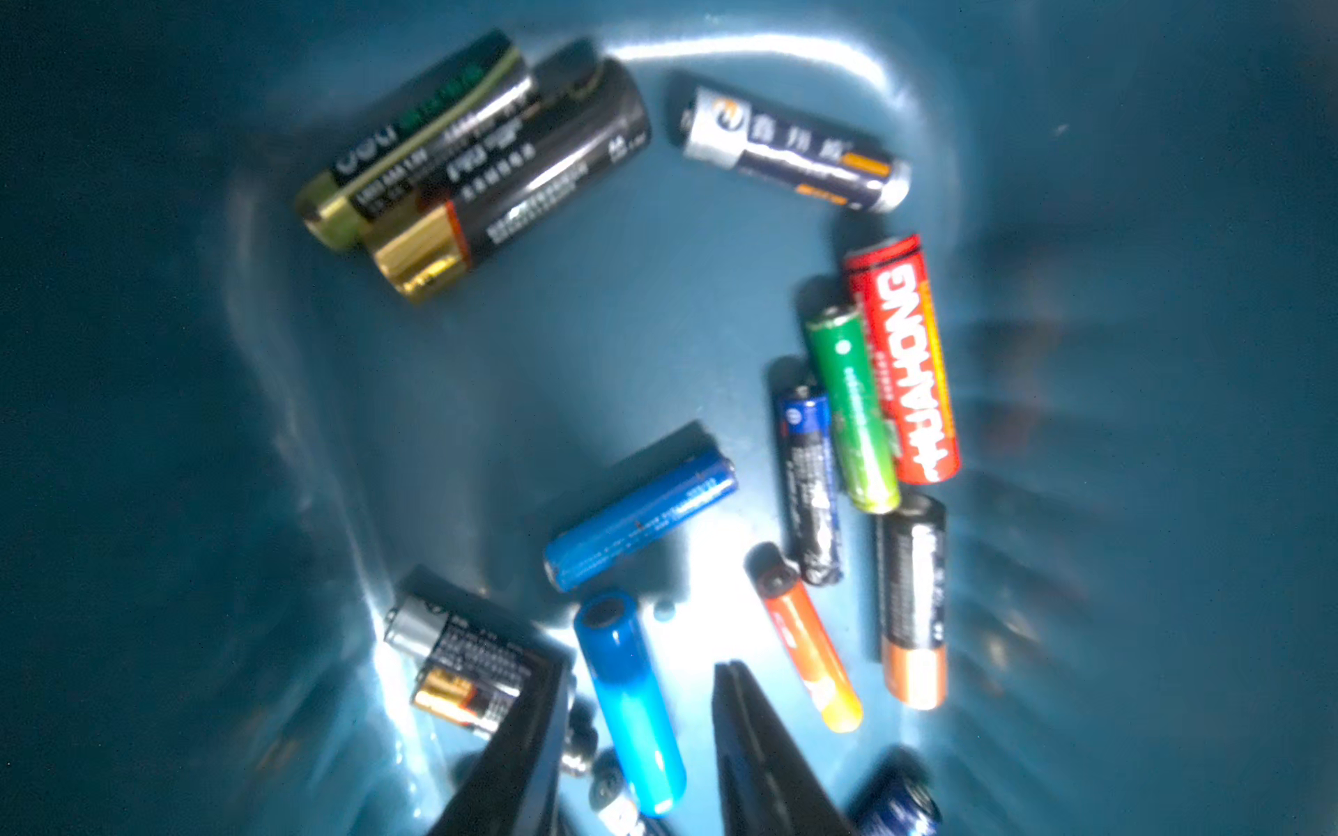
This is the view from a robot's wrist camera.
Please, the length of the blue battery located at (699, 483)?
[A] 0.020 metres
[B] 0.014 metres
[C] 0.030 metres
[D] 0.044 metres
[D] 0.044 metres

What width must the gripper clear to close on the blue battery located at (699, 483)? [m]
0.010 metres

what is distance of the blue battery located at (699, 483) to the camera
[A] 0.397 metres
[B] 0.048 metres
[C] 0.098 metres
[D] 0.197 metres
[C] 0.098 metres

